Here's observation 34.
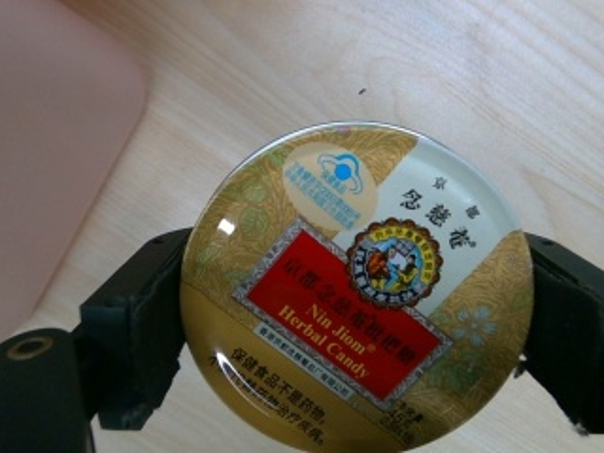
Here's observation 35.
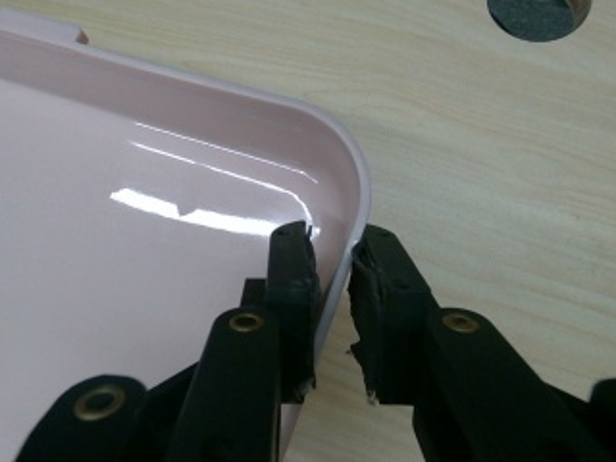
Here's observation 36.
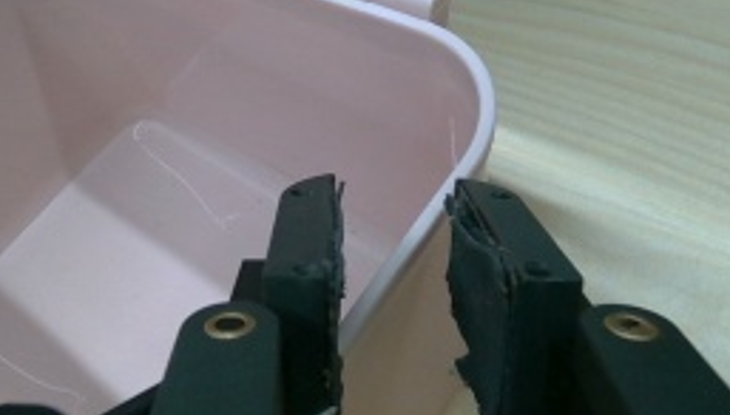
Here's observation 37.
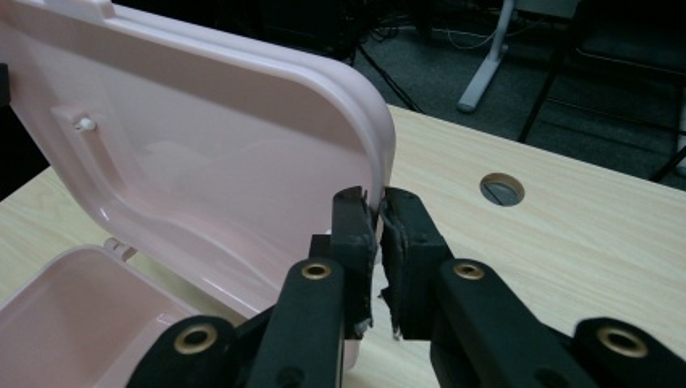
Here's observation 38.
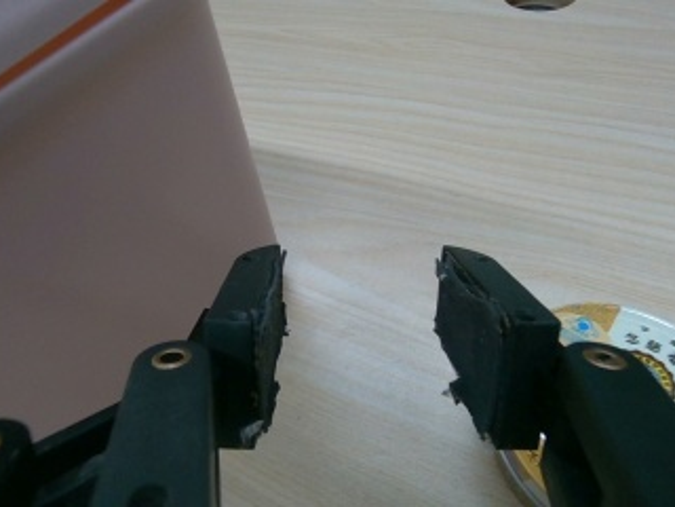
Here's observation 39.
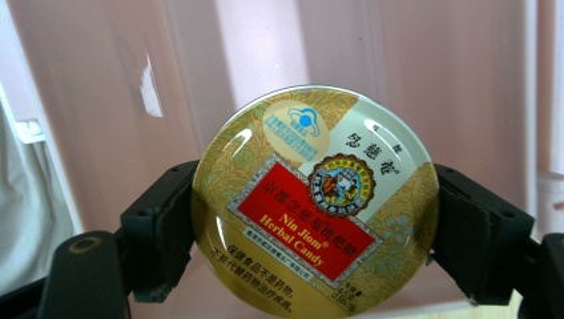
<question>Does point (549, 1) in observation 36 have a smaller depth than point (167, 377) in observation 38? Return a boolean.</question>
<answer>False</answer>
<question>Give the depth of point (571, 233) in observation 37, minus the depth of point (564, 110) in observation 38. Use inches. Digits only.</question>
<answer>4.5</answer>
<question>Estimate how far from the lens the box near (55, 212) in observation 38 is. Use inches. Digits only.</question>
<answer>4.1</answer>
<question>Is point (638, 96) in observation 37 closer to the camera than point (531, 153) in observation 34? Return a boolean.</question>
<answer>False</answer>
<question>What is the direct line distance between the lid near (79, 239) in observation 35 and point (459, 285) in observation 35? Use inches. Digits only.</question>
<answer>6.7</answer>
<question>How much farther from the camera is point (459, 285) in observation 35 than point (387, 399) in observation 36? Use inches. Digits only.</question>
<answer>2.2</answer>
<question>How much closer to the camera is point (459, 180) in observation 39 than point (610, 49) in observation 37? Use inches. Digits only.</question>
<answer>33.4</answer>
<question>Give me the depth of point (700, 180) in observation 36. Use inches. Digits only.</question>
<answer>9.3</answer>
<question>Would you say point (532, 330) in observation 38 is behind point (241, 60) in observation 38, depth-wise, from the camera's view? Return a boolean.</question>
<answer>False</answer>
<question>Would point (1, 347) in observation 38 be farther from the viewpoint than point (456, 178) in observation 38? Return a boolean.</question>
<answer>False</answer>
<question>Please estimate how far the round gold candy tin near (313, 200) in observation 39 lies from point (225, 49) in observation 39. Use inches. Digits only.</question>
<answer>6.7</answer>
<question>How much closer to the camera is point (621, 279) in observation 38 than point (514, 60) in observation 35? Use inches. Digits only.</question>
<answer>1.1</answer>
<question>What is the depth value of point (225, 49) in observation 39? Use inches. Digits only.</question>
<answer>8.1</answer>
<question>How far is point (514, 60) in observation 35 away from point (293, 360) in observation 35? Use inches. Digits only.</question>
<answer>8.0</answer>
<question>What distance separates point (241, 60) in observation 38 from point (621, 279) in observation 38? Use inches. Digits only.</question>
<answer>10.7</answer>
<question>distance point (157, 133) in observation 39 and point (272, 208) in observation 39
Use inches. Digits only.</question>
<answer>7.0</answer>
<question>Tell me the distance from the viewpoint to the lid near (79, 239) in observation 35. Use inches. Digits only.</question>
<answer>7.1</answer>
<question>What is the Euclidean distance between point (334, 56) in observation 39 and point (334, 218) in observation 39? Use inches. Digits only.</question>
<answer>6.4</answer>
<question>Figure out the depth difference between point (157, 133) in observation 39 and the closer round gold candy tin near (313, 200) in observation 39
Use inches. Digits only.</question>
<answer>5.9</answer>
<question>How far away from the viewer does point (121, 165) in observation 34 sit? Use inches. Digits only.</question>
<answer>7.2</answer>
